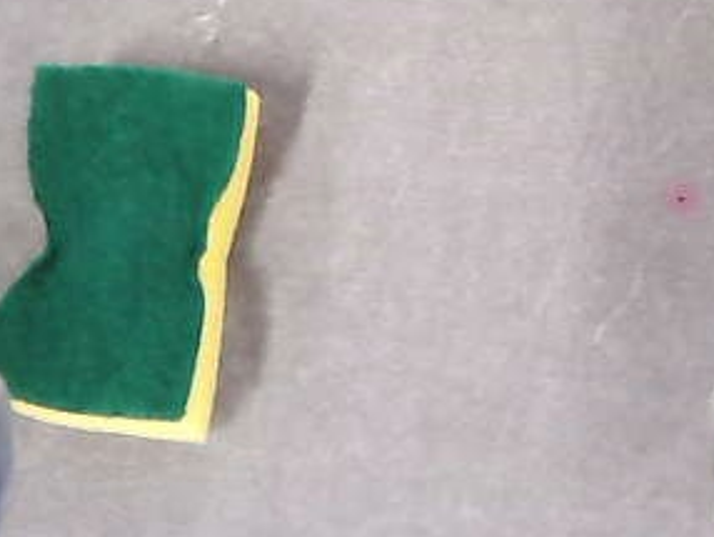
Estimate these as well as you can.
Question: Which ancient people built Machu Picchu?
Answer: The Inca

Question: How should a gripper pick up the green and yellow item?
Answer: Squeeze it gently by its narrow middle.

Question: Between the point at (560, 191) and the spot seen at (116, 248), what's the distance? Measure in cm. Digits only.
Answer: 12.8

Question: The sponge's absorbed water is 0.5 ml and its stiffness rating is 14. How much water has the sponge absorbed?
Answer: 0.5 ml

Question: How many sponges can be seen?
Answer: There is one sponge in view.

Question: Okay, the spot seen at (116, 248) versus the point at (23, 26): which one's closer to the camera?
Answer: spot seen at (116, 248)

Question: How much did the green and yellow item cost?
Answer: Can't tell from the photo.

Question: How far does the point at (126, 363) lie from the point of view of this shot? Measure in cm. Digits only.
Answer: 30.6

